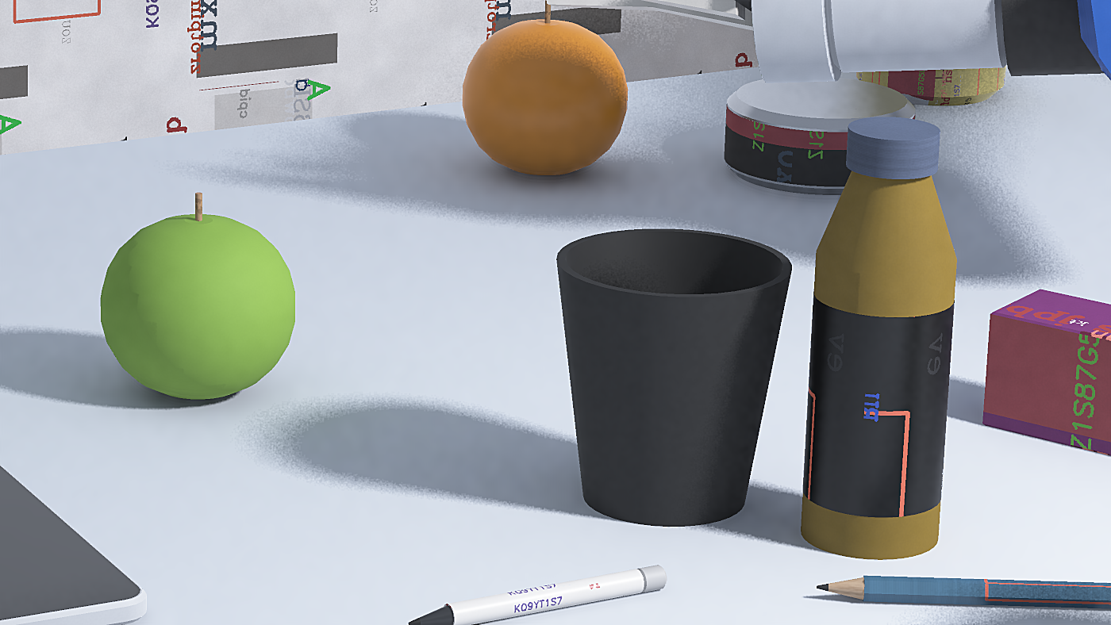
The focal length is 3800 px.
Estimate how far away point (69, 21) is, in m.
1.974
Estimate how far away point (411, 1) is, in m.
2.077
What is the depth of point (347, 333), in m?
1.474
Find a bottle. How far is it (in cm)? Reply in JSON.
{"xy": [880, 350], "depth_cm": 123.8}
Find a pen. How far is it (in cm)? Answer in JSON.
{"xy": [547, 597], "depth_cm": 120.4}
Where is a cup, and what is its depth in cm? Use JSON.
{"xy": [669, 368], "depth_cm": 125.8}
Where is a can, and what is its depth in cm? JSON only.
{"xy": [801, 131], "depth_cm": 167.4}
